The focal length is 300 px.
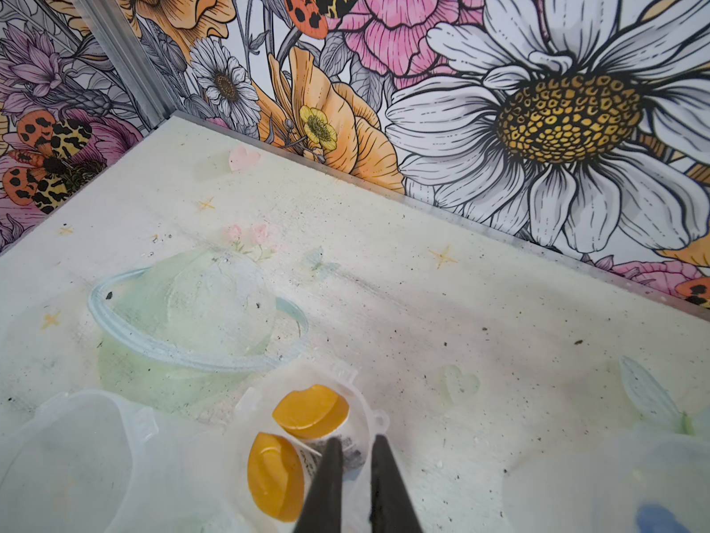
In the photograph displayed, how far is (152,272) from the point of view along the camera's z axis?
1.220 feet

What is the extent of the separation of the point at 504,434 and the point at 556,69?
28.7 cm

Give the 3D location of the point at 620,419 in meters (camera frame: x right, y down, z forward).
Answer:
(0.233, 0.125, 0.257)

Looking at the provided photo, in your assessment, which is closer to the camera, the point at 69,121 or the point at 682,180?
the point at 682,180

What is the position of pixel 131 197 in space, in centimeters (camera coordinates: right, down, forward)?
(-32.9, -9.4, 44.2)

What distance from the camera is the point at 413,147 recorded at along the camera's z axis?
37.2 centimetres

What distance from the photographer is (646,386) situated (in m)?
0.270

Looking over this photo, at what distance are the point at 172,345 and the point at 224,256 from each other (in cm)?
11.2

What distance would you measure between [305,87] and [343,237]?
0.187 metres

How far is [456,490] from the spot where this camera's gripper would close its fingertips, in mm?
206

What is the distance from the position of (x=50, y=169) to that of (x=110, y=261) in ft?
0.765

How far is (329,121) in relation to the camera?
0.410 metres

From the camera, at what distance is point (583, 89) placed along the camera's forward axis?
0.247 meters

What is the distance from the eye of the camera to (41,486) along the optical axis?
0.262 metres

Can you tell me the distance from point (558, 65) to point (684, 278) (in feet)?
0.828

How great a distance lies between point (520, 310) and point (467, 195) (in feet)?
0.489

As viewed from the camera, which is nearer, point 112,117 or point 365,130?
point 365,130

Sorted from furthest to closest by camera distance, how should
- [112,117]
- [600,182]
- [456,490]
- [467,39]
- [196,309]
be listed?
[112,117] → [196,309] → [600,182] → [467,39] → [456,490]

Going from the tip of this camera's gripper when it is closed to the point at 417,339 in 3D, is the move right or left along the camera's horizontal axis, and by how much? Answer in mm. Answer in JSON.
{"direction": "right", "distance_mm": 64}

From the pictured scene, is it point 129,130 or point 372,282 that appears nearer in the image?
point 372,282

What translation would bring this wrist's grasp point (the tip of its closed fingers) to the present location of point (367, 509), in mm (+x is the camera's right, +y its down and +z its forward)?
(9, 121, 132)

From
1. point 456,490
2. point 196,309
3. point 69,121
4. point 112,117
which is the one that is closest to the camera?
point 456,490

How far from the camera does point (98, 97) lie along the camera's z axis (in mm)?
499

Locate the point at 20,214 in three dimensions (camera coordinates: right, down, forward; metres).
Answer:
(-0.517, -0.074, 0.462)

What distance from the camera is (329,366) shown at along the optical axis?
0.298 m

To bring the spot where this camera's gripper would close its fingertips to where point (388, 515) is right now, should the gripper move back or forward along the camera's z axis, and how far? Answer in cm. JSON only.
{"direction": "back", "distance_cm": 3.1}

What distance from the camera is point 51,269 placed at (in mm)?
385
